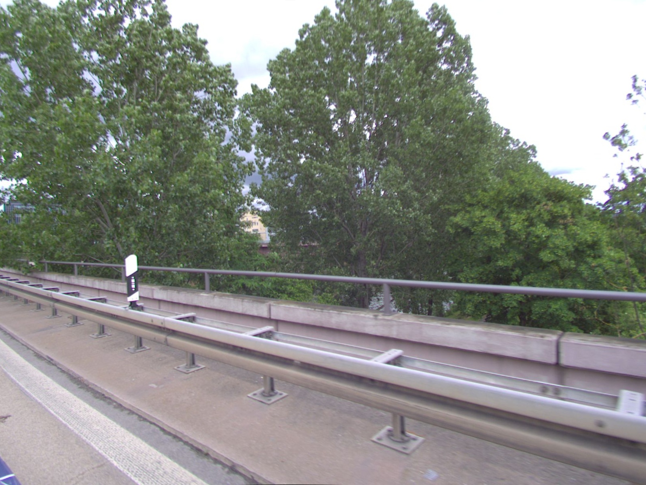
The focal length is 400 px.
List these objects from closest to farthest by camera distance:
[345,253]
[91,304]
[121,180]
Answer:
[91,304]
[121,180]
[345,253]

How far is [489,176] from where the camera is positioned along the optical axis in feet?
71.3

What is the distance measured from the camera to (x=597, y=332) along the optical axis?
723 inches

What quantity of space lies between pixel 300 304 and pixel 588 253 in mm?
13141

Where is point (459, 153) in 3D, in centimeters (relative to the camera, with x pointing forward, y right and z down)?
(2192, 716, -455)

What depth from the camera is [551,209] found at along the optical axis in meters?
18.8

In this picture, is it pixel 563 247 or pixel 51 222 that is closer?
pixel 51 222

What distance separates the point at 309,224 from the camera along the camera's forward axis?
25860mm

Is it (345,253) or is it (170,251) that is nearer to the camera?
(170,251)

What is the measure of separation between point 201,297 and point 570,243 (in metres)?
15.5

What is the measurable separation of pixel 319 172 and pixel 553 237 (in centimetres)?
1164

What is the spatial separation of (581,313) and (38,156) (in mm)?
21884

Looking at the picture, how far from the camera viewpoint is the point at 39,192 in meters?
13.6

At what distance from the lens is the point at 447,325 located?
1937 inches

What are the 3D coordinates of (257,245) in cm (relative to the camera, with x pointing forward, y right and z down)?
(2024, -335, 15)

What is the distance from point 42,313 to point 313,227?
59.9 feet

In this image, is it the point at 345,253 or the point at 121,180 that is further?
the point at 345,253

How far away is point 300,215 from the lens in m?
24.3

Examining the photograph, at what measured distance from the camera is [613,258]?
1788cm

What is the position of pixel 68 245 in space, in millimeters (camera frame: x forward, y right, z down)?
(14768, -9772, 115)

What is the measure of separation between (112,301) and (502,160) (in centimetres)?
4595

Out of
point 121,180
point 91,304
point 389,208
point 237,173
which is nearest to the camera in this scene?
point 91,304

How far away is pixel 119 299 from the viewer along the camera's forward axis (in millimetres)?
7951
